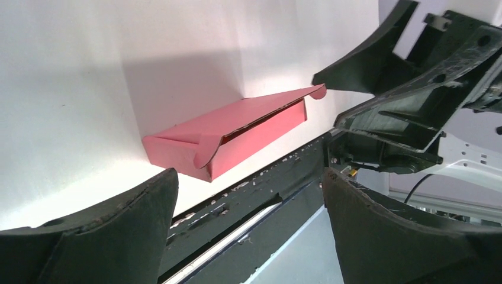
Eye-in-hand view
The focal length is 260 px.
How far does the TCP still need to travel forward to reach the level of the pink paper box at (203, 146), in inches?
0.6
Please report the left/right offset of the pink paper box from the gripper. Measure in inches. Use signs: + is left.
1.1
